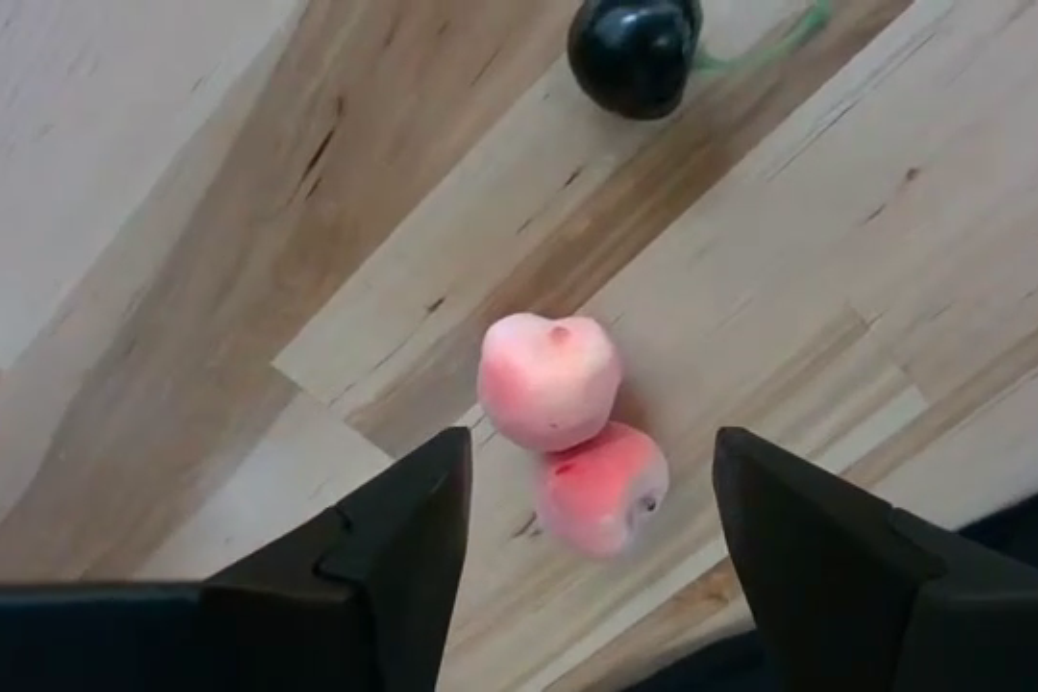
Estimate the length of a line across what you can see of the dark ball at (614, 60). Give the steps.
Actual size ≈ 2.3 cm
Opposite edges: (569, 60), (692, 60)
Size in pixels = 692 - 569 = 123 px
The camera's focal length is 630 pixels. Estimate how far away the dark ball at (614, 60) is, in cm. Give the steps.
Depth = focal length · actual size / size in pixels = 630 · 2.3 / 123 = 11.8 cm
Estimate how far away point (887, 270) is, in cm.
15.1
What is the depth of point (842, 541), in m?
0.069
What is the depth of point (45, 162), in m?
0.131
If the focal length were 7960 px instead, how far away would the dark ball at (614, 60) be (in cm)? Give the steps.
Depth = focal length · actual size / size in pixels = 7960 · 2.3 / 123 = 148.8 cm
